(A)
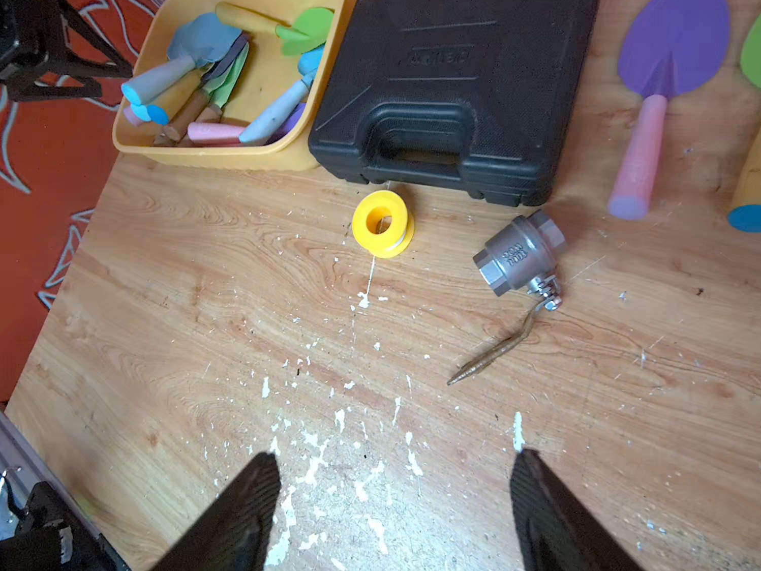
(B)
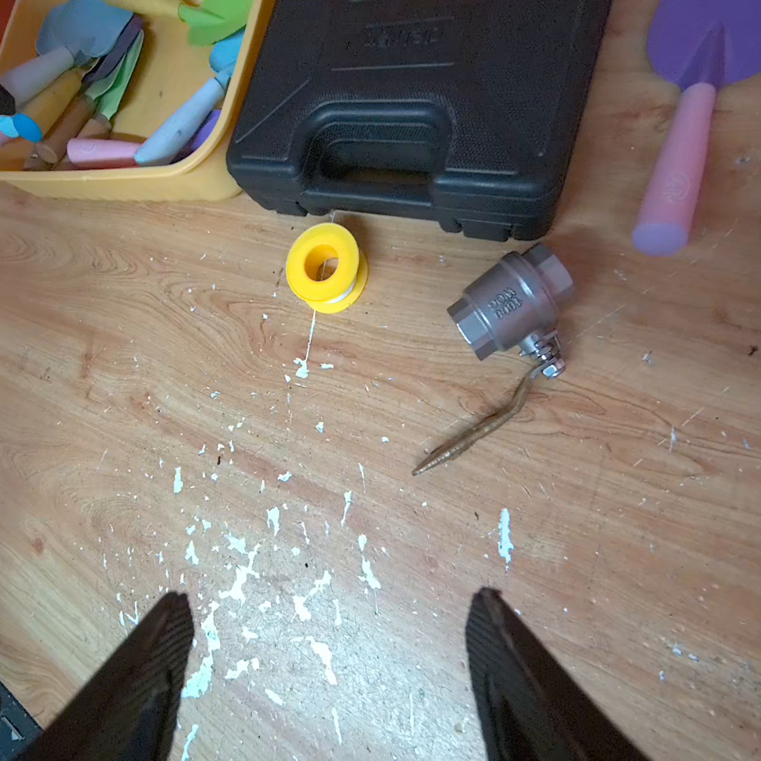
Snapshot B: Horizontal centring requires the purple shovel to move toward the left.
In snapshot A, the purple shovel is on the right.
